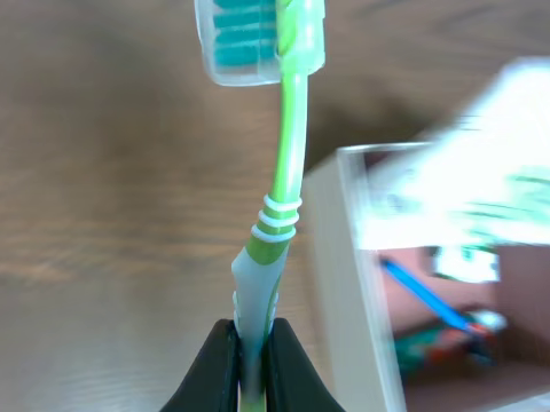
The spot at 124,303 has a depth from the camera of 27.7 cm.
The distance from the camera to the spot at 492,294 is 38.5 cm.
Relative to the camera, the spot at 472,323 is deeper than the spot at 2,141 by 8.8 cm.
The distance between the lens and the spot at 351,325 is 27.9 cm.
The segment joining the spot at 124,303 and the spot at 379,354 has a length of 18.7 cm.
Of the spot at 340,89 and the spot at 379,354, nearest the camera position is the spot at 379,354.
